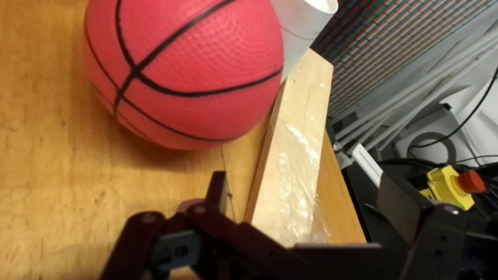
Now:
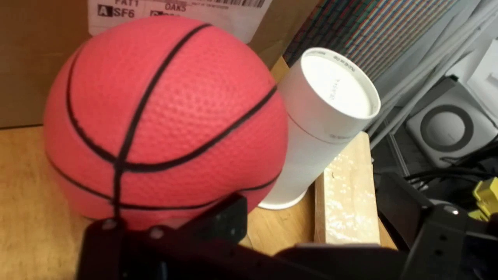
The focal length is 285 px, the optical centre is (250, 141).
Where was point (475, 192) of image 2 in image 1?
[429, 173]
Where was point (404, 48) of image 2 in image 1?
[404, 62]
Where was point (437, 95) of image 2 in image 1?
[429, 121]
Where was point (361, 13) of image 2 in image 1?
[369, 16]
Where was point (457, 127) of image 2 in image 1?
[441, 154]
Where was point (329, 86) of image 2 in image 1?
out of view
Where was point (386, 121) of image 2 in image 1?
[374, 134]
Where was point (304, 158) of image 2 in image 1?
hidden
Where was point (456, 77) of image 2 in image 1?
[449, 107]
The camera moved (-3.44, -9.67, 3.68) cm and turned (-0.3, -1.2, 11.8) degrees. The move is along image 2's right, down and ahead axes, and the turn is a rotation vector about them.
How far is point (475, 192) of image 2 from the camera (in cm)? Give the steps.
Same point in image 1: (429, 173)
Lens distortion: small
Without the rotation = (429, 173) rotated by (0.3, 1.2, -11.8) degrees = (440, 134)
Disparity in y = 134 − 192 = -58 px
Pixels from centre = 134 − 141 = -7 px
Depth = (focal length × move down − pixels from centre × move ahead) / disparity = (285 × (-9.67) − (-7) × 3.68) / (-58) = (-2755.95 − (-25.76)) / (-58) = -2730.19 / (-58) = 47.1 cm
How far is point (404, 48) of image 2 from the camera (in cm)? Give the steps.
Same point in image 1: (404, 62)
Lens distortion: small
Without the rotation = (404, 62) rotated by (0.3, 1.2, -11.8) degrees = (392, 29)
Disparity in y = 29 − 48 = -19 px
Pixels from centre = 29 − 141 = -112 px
Depth = (focal length × move down − pixels from centre × move ahead) / disparity = (285 × (-9.67) − (-112) × 3.68) / (-19) = (-2755.95 − (-412.16)) / (-19) = -2343.79 / (-19) = 123.4 cm
